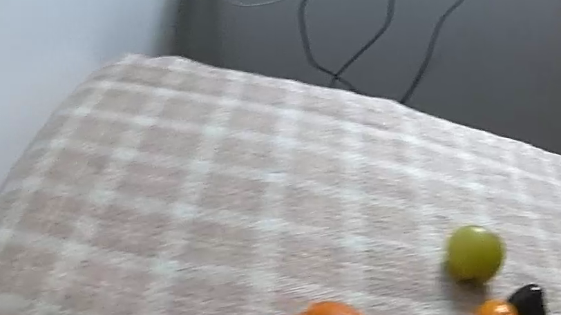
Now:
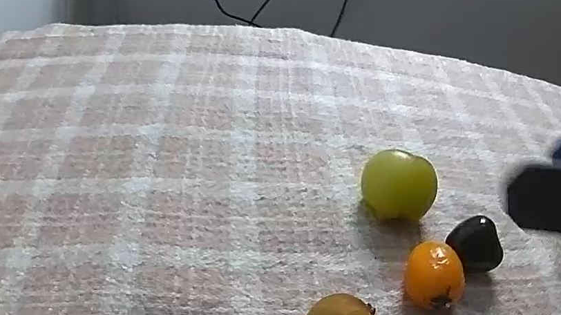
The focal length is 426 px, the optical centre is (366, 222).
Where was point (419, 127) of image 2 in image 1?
[489, 204]
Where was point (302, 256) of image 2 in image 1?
[399, 300]
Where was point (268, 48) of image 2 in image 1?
[369, 116]
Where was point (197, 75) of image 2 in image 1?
[312, 134]
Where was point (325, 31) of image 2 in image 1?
[401, 92]
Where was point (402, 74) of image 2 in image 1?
[477, 155]
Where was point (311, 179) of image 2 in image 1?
[406, 240]
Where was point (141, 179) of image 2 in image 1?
[272, 220]
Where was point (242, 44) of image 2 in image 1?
[347, 110]
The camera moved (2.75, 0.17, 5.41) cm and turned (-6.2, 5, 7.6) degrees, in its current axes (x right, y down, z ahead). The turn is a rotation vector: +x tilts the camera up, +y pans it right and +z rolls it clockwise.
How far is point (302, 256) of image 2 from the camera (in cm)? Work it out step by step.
Match in image 1: (399, 300)
Lens distortion: small
Without the rotation = (399, 300) rotated by (6.2, -5, -7.6) degrees = (368, 251)
Parallax in x = 368 − 302 = 66 px
Pixels from centre = 368 − 366 = 2 px
Depth = (focal length × move right − pixels from centre × move ahead) ÷ parallax = (426 × 2.75 − 2 × 5.41) ÷ 66 = (1171.5 − 10.82) ÷ 66 = 1160.68 ÷ 66 = 17.6 cm
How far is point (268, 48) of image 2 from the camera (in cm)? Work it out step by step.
Match in image 1: (369, 116)
Lens distortion: too large to triangulate
Depth by eye ≈ 27.2 cm
